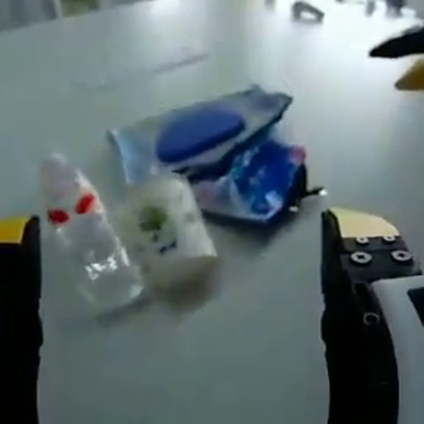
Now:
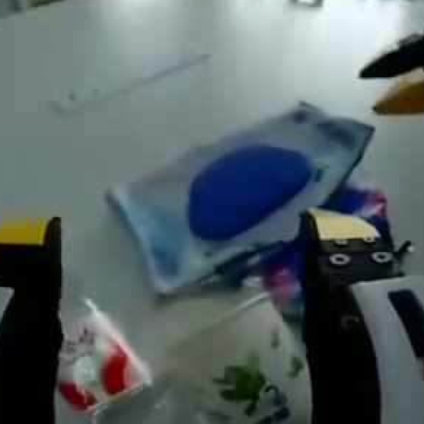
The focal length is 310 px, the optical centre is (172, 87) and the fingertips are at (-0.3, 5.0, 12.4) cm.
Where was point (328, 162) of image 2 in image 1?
[256, 120]
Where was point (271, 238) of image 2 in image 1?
[204, 160]
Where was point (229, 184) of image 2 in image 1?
[186, 129]
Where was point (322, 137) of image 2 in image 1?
[257, 104]
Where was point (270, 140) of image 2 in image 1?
[222, 106]
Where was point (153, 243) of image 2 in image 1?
[129, 160]
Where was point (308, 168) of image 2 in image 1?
[241, 123]
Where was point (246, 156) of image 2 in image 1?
[202, 114]
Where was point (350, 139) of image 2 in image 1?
[273, 105]
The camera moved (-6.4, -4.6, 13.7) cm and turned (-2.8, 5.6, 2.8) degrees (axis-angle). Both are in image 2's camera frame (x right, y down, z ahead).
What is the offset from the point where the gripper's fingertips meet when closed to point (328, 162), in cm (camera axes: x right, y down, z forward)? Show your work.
In image 1: (256, 120)
Lens distortion: too large to triangulate
Depth by eye ≈ 23.0 cm
Right of the camera ≈ 13.0 cm
Down from the camera ≈ 6.3 cm
Offset = (right, down, depth) − fingertips = (13.0, 6.3, 23.0) − (-0.3, 5.0, 12.4) = (13.3, 1.3, 10.6) cm
Between the fingers? no
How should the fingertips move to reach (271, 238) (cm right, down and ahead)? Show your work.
In image 1: (204, 160)
Lens distortion: too large to triangulate
Depth by eye ≈ 19.5 cm
Right of the camera ≈ 7.1 cm
Down from the camera ≈ 10.8 cm
Offset = (right, down, depth) − fingertips = (7.1, 10.8, 19.5) − (-0.3, 5.0, 12.4) = (7.4, 5.8, 7.1) cm
Between the fingers? no
